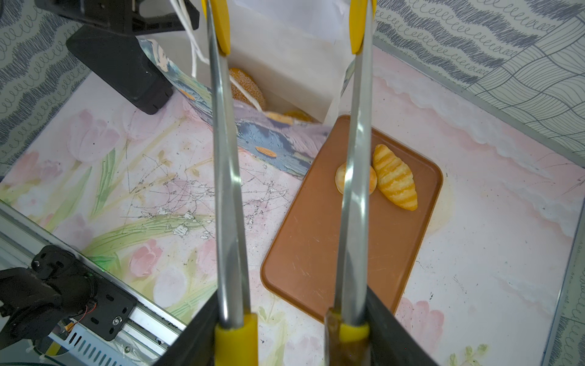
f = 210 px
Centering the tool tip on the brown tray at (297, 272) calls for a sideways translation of 13 mm to the right.
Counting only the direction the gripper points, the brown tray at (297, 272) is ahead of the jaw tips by 223 mm.
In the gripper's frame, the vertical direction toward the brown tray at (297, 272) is down.
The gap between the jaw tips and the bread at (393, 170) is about 378 mm.
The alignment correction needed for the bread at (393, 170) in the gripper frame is 202 mm to the right and 80 mm down.
